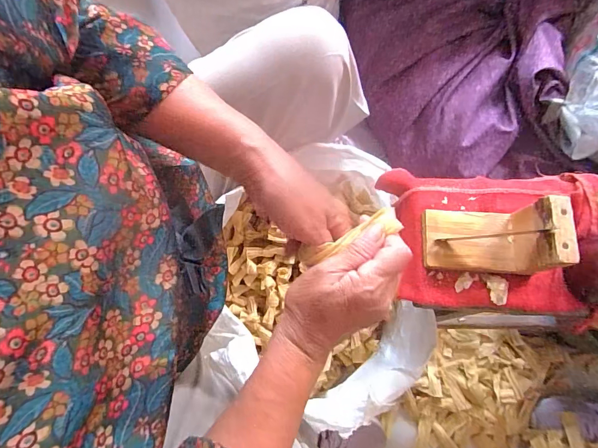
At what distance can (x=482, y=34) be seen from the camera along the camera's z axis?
2.323 feet

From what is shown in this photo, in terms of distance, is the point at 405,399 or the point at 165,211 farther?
the point at 405,399

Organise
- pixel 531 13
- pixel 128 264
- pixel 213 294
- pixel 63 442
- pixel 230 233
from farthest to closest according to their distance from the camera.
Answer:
pixel 531 13
pixel 230 233
pixel 213 294
pixel 128 264
pixel 63 442

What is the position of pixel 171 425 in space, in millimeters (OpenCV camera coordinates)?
(-125, 198, 368)

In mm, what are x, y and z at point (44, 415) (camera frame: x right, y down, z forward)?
(-123, 92, 181)

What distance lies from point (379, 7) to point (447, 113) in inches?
11.71

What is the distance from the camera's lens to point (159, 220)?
24.6 centimetres

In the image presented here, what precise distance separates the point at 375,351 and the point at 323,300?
13.90 inches

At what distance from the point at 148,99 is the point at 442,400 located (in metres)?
0.742

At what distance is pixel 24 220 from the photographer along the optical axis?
0.177 m

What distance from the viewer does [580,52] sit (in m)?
0.633

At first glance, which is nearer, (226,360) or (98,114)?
(98,114)

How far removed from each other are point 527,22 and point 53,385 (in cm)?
82.9

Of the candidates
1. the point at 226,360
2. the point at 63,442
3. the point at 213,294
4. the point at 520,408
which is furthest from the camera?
the point at 520,408

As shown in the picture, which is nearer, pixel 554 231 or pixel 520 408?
pixel 554 231

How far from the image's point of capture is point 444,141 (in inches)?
26.87

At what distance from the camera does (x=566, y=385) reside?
770mm

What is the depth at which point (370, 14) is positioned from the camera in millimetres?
798

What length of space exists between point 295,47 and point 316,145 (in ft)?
0.474

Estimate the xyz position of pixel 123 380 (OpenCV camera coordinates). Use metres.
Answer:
(-0.108, 0.096, 0.230)

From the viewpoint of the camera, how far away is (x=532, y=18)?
654mm

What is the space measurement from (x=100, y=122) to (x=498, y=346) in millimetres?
807

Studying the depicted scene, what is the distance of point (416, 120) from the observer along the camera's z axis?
72.0 cm
